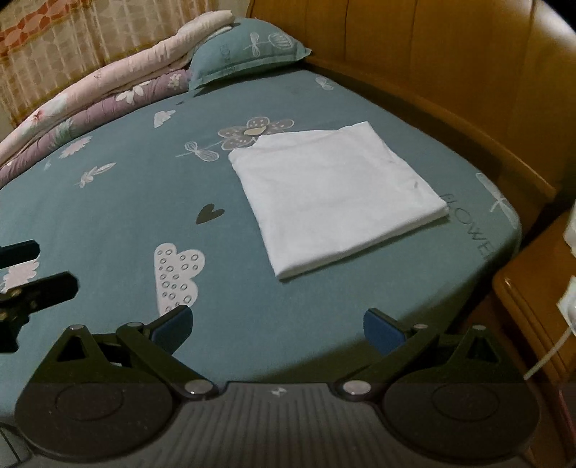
Find the depth of the bedsheet located at (126, 216). Use inches. Round it.
Answer:
About 16 in.
What distance separates point (182, 205) from the camera? Use inches. Round it.
Answer:
About 16 in.
Depth comparison between point (209, 46) and the white garment located at (335, 202): which is farther?
Answer:
Point (209, 46).
Guess how far point (247, 363) is from the lens. Use inches. Round it.
Answer:
About 10 in.
How far does point (182, 205) sit from the bedsheet located at (126, 216)? Use inches. Round it.
Answer:
About 4 in.
